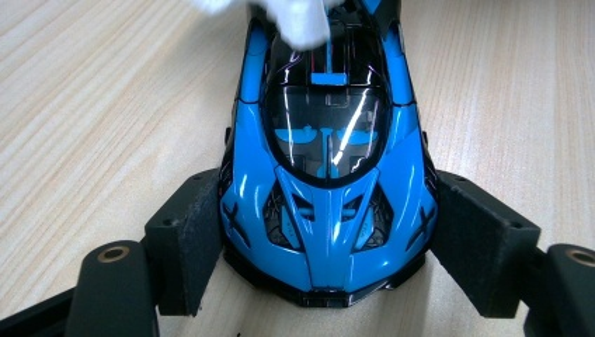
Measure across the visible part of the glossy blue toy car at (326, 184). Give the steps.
Real size ≈ 7.6 cm
Edge pixels: (321, 46), (332, 304)
Size in pixels = √((332 − 321)² + (304 − 46)²) = 258 px
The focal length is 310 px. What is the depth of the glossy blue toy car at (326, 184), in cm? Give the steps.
Depth = focal length × real size ÷ size in pixels = 310 × 7.6 ÷ 258 = 9.1 cm
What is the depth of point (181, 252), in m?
0.063
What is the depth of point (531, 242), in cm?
6.2
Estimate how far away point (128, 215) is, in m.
0.112
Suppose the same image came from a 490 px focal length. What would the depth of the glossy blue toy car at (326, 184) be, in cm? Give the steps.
Depth = focal length × real size ÷ size in pixels = 490 × 7.6 ÷ 258 = 14.4 cm
